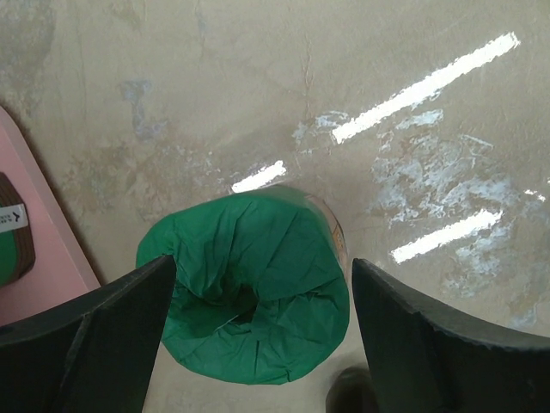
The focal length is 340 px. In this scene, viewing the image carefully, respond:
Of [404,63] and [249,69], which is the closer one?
[404,63]

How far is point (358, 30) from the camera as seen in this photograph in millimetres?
249

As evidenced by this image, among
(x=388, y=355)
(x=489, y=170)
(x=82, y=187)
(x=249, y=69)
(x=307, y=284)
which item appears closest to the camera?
(x=388, y=355)

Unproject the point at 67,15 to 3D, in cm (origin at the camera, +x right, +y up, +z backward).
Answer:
(-19.1, 17.4, -29.7)

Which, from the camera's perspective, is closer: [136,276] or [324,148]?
[136,276]

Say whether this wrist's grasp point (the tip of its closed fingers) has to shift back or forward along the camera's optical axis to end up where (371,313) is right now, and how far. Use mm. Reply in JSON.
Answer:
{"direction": "back", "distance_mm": 33}

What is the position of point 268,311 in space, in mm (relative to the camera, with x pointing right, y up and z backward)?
(-6, -51, -169)

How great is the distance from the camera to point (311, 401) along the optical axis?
0.978 ft

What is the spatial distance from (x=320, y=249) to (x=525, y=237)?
0.586 feet

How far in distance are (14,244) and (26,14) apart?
0.211 meters

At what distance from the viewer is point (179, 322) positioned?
0.550 ft

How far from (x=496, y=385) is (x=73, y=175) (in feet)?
1.176

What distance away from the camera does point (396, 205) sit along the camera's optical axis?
0.853ft

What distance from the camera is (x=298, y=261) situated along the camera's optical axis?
163 millimetres

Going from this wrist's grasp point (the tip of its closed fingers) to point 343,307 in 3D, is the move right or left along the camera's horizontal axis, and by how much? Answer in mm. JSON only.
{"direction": "right", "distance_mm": 40}

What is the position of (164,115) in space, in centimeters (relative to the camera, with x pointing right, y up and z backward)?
(-10.1, 8.1, -29.0)

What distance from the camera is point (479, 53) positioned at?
0.234m

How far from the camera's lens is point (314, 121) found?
264mm

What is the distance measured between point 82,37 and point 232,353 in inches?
11.83

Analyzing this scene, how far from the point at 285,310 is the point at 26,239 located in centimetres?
26.2

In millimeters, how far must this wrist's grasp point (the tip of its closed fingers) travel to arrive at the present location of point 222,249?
31

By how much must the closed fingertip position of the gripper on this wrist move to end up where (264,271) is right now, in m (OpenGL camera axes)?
(0.000, -0.006, -0.017)

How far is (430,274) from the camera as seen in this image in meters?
0.262

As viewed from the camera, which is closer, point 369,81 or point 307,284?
point 307,284

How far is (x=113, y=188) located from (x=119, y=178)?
0.037 ft

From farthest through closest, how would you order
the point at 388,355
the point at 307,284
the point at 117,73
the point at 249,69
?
the point at 117,73 → the point at 249,69 → the point at 307,284 → the point at 388,355

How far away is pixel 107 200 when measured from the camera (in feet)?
1.029
